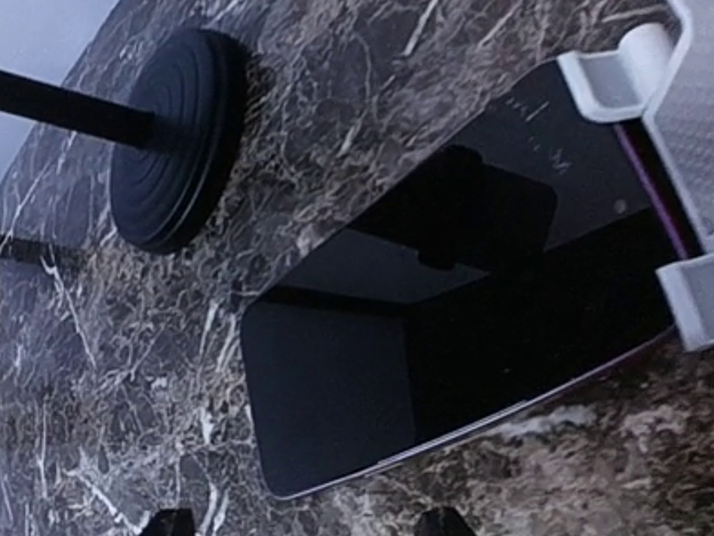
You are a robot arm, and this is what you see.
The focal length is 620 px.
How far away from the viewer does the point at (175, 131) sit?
~25.8 centimeters.

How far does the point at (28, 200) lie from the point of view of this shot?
~52.2 centimeters.

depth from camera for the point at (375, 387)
~16.4 centimeters.

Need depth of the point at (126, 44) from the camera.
~38.6 centimeters.

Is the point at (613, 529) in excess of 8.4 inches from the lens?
No.

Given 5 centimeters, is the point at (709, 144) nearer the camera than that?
No.

